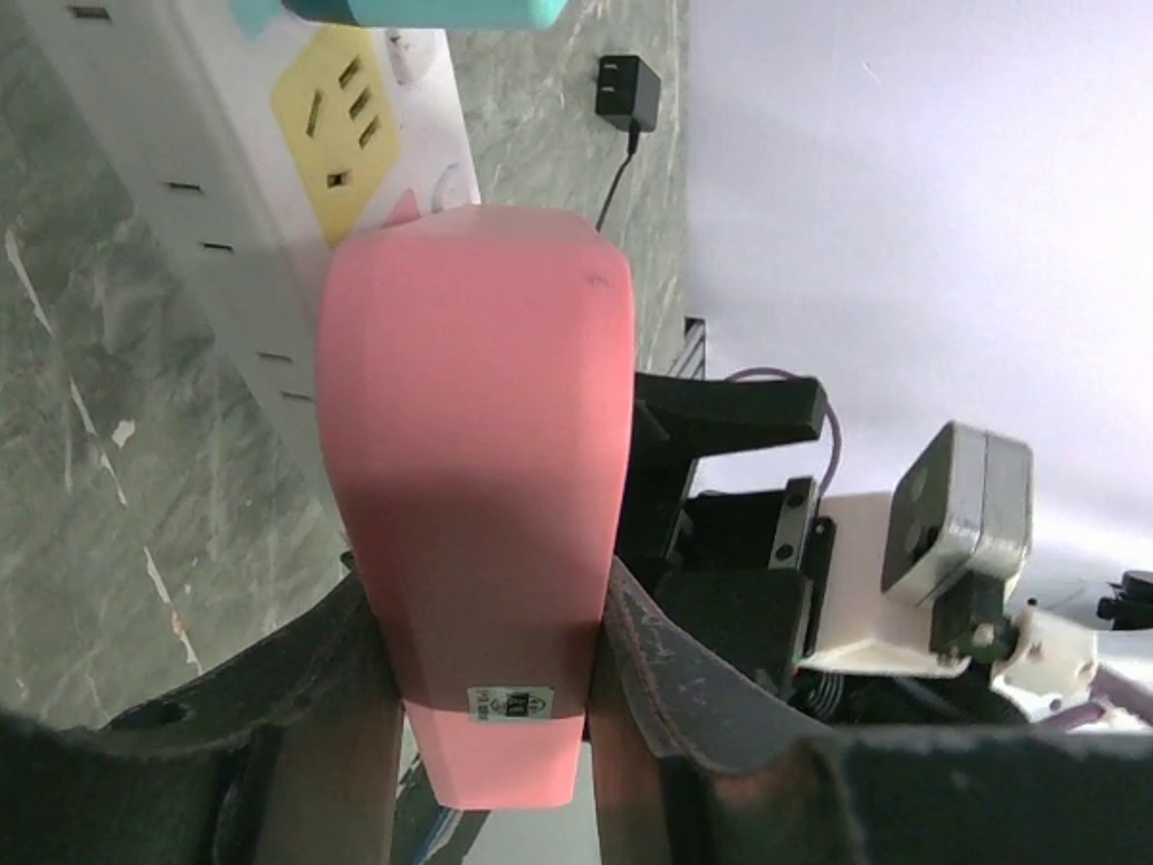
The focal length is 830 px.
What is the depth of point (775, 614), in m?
0.241
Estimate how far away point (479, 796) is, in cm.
15.8
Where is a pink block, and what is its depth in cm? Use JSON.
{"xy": [475, 312], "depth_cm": 8.2}
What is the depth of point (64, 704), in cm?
23.9
